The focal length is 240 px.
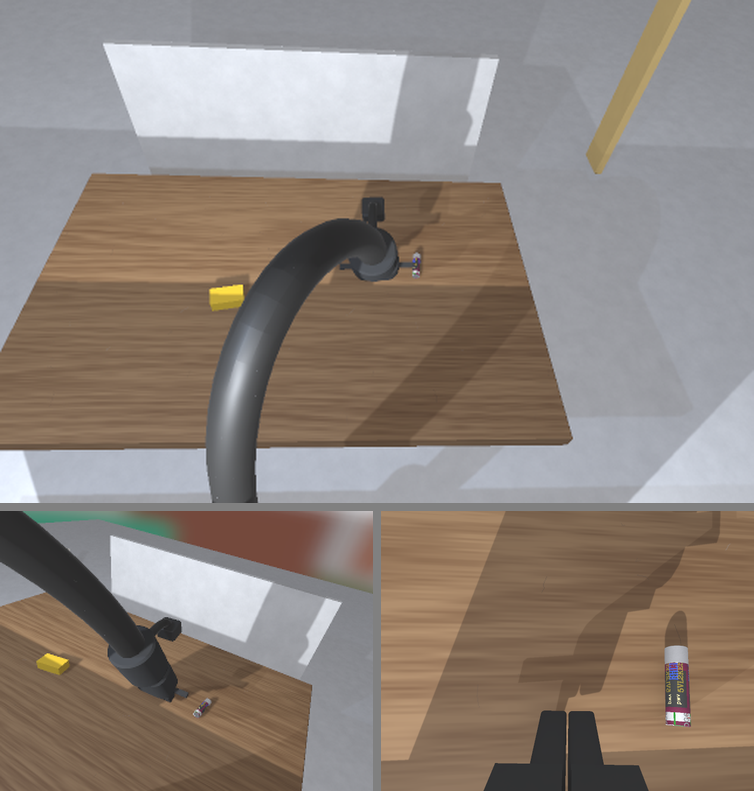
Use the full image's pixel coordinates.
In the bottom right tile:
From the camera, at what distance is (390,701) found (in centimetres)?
14.3

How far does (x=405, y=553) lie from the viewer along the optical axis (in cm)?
16.8

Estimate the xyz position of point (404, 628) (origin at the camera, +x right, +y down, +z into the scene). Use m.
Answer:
(-0.104, -0.014, 0.155)

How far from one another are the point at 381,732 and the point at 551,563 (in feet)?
0.491

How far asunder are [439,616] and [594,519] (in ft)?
0.447

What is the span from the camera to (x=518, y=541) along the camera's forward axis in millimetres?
180

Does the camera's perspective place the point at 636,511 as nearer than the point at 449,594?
No

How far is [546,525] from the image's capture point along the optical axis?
0.610 feet

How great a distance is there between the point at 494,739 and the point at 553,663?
0.058 meters

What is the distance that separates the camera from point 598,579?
0.587 feet

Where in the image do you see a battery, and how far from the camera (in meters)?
(677, 687), 0.151 meters

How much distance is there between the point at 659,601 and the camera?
180 millimetres

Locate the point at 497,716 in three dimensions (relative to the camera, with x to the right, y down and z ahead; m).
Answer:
(-0.042, 0.040, 0.148)

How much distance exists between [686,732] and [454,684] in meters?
0.150

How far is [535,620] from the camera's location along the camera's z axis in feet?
0.544

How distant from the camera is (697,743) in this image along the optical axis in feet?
0.514

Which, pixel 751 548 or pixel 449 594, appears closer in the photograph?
pixel 449 594

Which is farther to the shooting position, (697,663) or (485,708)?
(697,663)
